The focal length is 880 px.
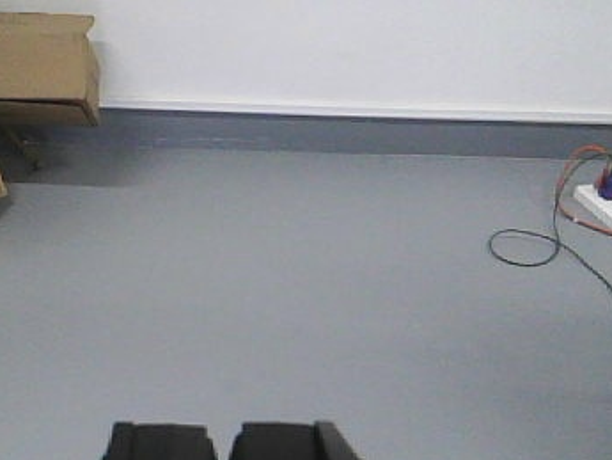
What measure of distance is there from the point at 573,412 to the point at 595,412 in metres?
0.037

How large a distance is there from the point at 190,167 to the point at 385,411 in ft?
3.300

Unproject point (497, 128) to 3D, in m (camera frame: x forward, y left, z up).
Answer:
(2.409, -0.503, 0.268)

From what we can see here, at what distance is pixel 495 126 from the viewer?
2.405 m

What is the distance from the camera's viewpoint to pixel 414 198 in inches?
87.76

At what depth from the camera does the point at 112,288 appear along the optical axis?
179.2cm

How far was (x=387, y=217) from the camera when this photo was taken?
2.131m

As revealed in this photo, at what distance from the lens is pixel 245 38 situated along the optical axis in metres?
2.241

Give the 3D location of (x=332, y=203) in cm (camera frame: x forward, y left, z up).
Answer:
(217.5, -6.3, 6.5)

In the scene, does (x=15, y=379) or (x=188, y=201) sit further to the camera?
(x=188, y=201)

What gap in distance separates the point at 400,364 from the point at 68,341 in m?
0.622

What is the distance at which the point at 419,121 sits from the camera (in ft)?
7.828

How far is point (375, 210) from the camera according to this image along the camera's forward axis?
2153 millimetres

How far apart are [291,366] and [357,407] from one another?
0.154 metres

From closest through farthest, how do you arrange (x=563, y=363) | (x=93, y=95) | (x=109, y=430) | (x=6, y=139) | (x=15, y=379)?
1. (x=109, y=430)
2. (x=15, y=379)
3. (x=563, y=363)
4. (x=93, y=95)
5. (x=6, y=139)

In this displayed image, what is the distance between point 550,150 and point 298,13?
782 mm

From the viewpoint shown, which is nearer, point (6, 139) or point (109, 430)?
point (109, 430)

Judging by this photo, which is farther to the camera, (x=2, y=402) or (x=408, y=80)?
(x=408, y=80)

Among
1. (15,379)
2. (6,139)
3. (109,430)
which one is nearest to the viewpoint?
(109,430)

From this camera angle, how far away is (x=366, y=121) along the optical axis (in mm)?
2378

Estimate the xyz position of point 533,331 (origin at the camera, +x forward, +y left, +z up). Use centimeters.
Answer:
(177.2, -44.0, -19.9)

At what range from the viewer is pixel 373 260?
195.9cm

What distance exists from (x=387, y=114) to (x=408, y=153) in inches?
5.29
